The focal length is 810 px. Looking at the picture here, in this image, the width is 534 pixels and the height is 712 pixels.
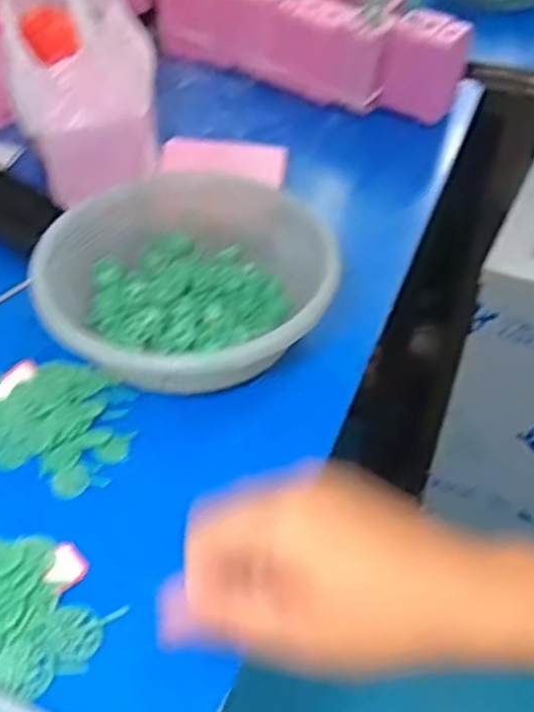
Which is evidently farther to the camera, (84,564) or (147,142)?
(147,142)

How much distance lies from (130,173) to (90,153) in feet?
0.100

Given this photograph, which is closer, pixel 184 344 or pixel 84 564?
pixel 84 564

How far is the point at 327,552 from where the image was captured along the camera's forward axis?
0.959 feet

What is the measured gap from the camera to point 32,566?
410mm

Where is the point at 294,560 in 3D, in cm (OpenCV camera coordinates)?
(1.0, 7.5, 29.3)

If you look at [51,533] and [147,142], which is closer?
[51,533]

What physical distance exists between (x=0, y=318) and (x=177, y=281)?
0.125 meters

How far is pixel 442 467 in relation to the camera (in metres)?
1.049

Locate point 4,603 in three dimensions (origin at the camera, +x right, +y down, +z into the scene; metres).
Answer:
(-0.132, 0.124, 0.390)

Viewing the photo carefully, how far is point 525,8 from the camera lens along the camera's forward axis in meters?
0.906

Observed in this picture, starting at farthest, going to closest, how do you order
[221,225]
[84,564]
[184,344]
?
[221,225] > [184,344] > [84,564]

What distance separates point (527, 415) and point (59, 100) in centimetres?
62.0

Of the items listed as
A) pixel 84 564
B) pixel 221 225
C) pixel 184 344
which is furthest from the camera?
pixel 221 225

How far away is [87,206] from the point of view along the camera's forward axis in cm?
56.9

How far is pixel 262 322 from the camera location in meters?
0.541

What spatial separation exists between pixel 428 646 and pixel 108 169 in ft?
1.335

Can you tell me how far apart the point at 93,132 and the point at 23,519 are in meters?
0.273

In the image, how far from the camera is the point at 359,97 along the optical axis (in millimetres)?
752

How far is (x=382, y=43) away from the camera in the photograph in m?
0.713

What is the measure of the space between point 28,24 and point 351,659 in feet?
1.738

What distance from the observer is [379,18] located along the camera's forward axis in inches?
28.29

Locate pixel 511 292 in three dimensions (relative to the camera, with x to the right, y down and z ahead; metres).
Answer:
(0.244, -0.061, 0.850)
